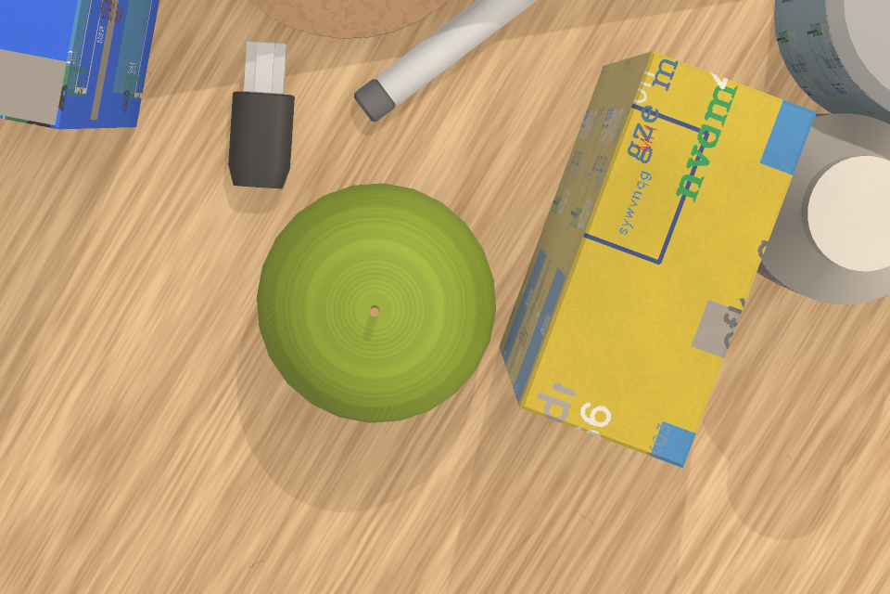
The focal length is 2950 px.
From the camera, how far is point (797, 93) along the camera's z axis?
0.883m

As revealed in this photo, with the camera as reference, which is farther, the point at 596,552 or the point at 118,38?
the point at 596,552

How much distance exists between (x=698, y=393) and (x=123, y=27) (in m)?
0.200

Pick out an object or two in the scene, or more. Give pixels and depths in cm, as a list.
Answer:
- box (651,252): 69.4 cm
- bottle (835,214): 76.5 cm

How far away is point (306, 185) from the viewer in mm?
884

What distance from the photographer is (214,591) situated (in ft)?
2.924

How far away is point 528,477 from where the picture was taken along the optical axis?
890mm

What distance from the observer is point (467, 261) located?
32.88 inches

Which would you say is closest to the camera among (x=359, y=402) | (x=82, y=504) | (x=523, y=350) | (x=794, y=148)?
(x=794, y=148)

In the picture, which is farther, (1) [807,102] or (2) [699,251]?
(1) [807,102]

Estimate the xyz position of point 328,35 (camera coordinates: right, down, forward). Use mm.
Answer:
(-35, -78, 877)

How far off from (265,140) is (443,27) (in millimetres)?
63

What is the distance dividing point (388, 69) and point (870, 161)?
0.561 ft

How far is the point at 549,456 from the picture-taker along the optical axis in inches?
35.02

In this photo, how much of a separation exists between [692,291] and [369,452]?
8.49 inches

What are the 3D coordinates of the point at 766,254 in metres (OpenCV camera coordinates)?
(0.087, -0.011, 0.801)

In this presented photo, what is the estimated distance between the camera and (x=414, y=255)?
826mm

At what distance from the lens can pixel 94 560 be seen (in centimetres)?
89.0
